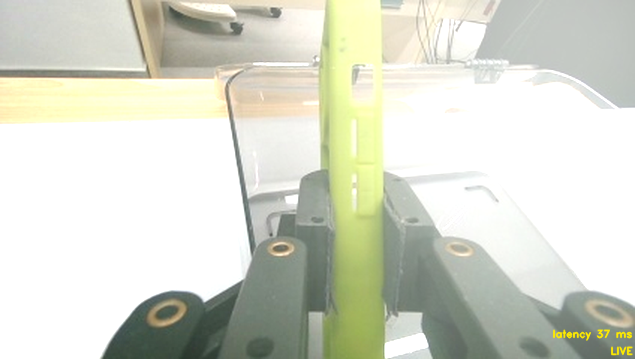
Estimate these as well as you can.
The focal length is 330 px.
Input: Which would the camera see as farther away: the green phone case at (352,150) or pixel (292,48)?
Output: It's pixel (292,48).
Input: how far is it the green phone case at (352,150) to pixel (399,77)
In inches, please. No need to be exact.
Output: My estimate is 5 inches.
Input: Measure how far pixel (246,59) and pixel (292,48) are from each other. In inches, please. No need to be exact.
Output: Close to 11 inches.
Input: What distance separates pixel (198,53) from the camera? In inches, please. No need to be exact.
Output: About 60 inches.
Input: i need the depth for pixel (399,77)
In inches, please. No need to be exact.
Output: 8 inches, roughly.
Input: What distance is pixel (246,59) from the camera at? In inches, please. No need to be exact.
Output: Looks like 62 inches.
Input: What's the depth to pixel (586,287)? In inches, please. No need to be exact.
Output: Around 9 inches.
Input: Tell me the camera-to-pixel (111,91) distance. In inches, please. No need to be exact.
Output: I'd estimate 12 inches.
